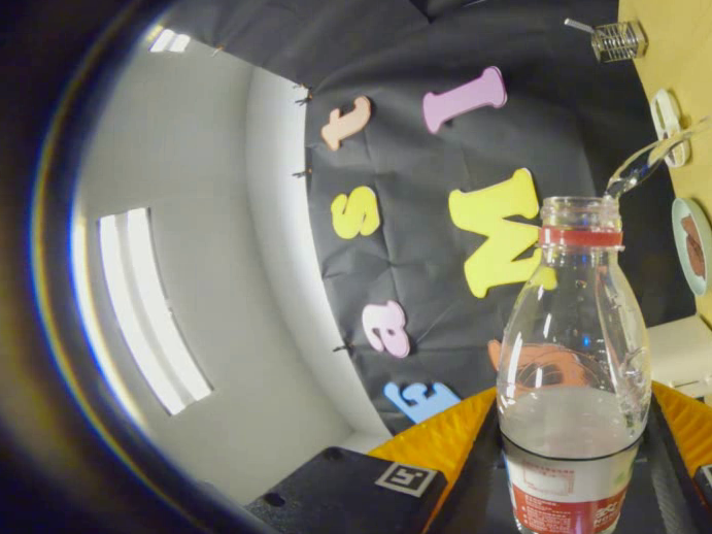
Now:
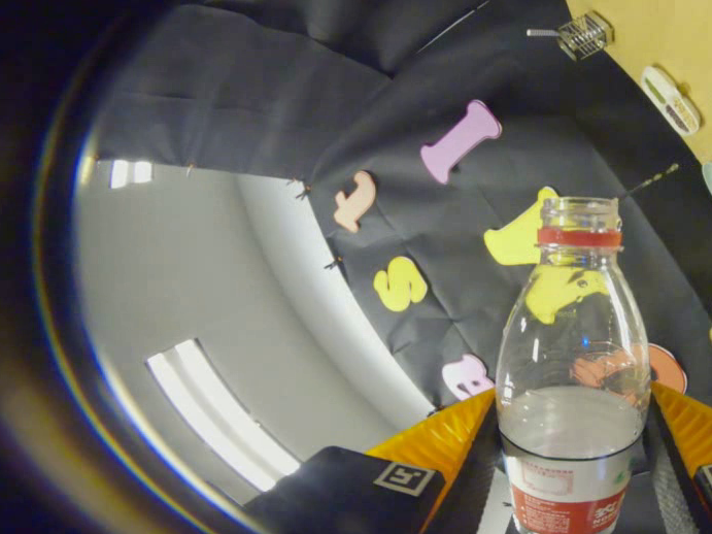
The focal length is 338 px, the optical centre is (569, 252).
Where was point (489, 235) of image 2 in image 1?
[455, 195]
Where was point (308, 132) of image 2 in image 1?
[334, 47]
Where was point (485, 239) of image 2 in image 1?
[450, 198]
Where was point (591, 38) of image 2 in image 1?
[624, 46]
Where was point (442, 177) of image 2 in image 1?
[434, 127]
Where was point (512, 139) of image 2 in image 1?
[512, 114]
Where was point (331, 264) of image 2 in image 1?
[300, 173]
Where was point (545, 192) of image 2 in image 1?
[522, 173]
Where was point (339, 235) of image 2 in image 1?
[318, 148]
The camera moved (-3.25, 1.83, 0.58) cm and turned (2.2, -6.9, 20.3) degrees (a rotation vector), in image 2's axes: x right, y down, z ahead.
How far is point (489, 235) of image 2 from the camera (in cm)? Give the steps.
In image 1: (455, 195)
Lens distortion: too large to triangulate
Depth ~ 98.4 cm
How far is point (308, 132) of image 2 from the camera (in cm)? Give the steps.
In image 1: (334, 47)
Lens distortion: too large to triangulate
Depth ~ 95.9 cm
